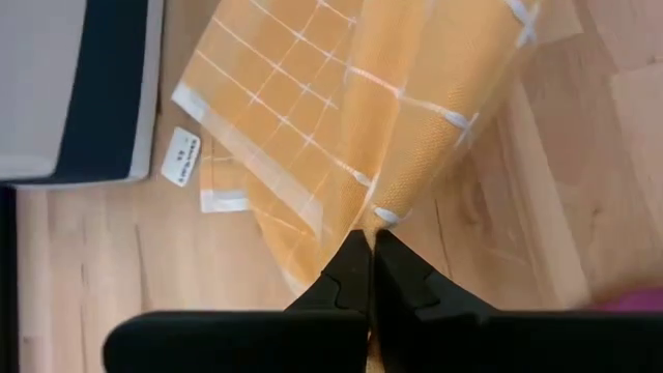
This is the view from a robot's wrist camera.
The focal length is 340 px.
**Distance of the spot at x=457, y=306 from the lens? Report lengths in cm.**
Somewhere near 6 cm.

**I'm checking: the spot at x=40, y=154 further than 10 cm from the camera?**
Yep

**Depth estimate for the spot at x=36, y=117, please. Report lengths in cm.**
It's about 22 cm away.

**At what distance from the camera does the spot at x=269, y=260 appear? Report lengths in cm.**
Somewhere near 27 cm.

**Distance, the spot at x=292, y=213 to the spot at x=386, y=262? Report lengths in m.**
Around 0.18 m, point to point.

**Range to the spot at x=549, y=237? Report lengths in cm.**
The depth is 21 cm.

